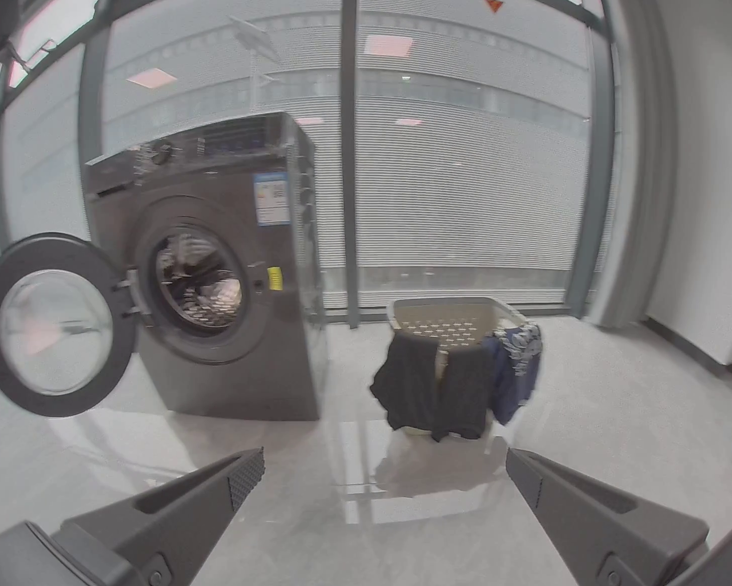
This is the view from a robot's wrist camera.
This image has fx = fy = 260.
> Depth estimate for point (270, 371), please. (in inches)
about 26.8 in
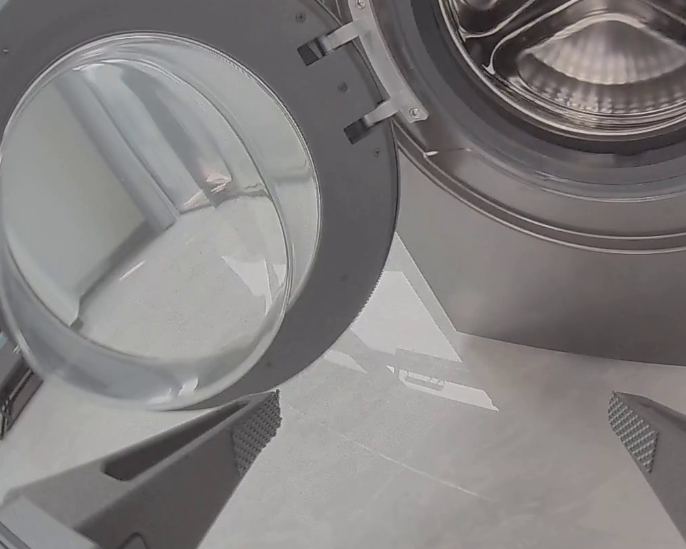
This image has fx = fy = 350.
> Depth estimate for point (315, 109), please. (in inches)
about 11.0 in
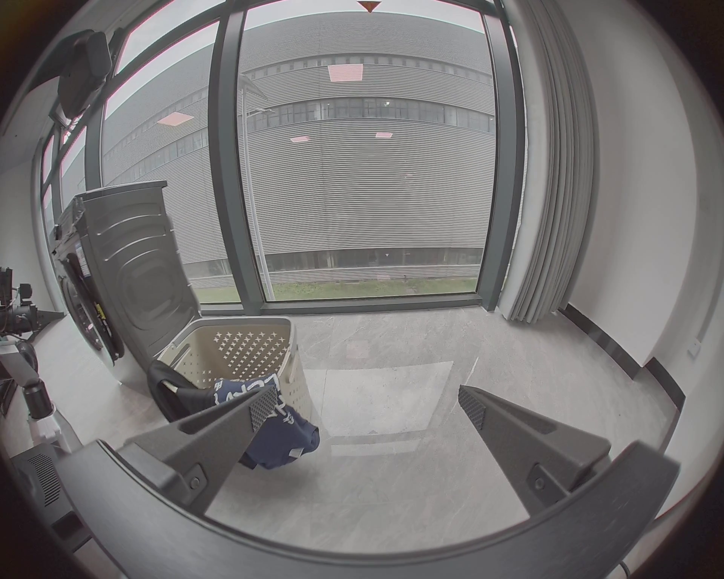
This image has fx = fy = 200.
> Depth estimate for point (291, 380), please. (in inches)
about 16.1 in
